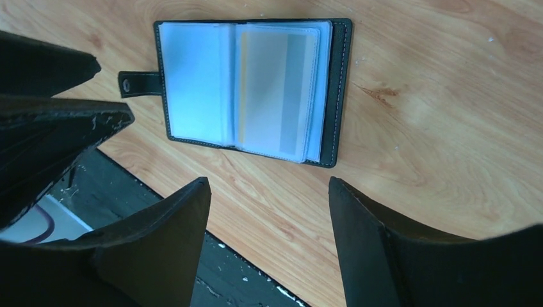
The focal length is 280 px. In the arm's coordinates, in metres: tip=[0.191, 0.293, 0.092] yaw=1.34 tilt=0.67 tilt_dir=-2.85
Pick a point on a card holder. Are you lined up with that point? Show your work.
Card holder: at (280, 135)
Spot straight below the gripper: (294, 150)
Offset right in the picture ≈ -0.012 m
Offset up in the picture ≈ 0.010 m
Picture right, in the arm's axes = (cos(yaw), sin(yaw)) = (cos(1.34), sin(1.34)) = (0.229, 0.973)
Picture up, in the arm's axes = (-sin(yaw), cos(yaw)) = (-0.973, 0.229)
Move = offset right × picture right + offset up × picture up = -0.012 × (0.229, 0.973) + 0.010 × (-0.973, 0.229) = (-0.012, -0.009) m
New position = tip + move = (0.191, 0.293) + (-0.012, -0.009) = (0.179, 0.284) m
Distance to move = √((-0.012)² + (-0.009)²) = 0.015 m
Lined up (within 0.02 m)? 0.015 < 0.02, so yes
